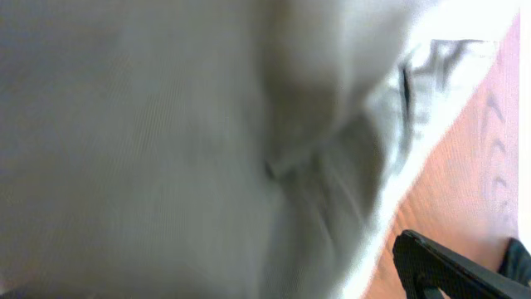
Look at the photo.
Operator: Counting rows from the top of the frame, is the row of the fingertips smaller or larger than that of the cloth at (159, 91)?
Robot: larger
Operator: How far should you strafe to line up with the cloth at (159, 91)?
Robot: left: 4.0 cm
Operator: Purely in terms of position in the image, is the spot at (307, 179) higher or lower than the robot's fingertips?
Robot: higher
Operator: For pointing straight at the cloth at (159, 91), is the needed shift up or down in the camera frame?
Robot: up
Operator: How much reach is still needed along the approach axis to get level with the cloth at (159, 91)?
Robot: 3.1 cm
